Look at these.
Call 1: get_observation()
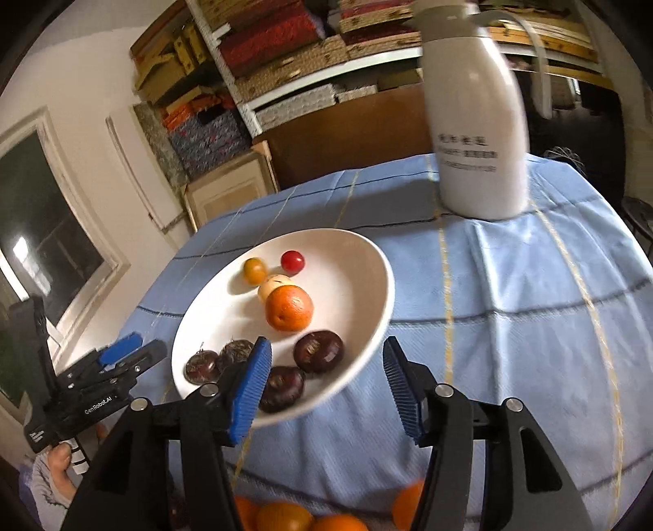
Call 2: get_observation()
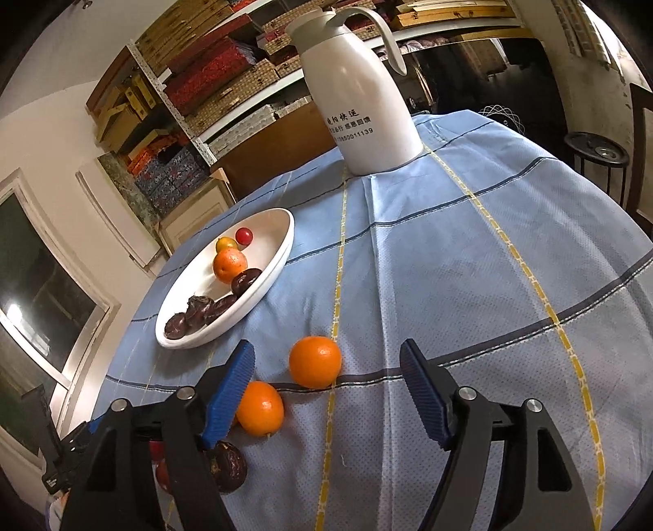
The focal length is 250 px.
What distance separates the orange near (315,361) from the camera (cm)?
15.4
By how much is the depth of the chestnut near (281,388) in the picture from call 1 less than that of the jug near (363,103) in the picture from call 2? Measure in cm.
12.1
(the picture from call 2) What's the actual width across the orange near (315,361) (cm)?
3.6
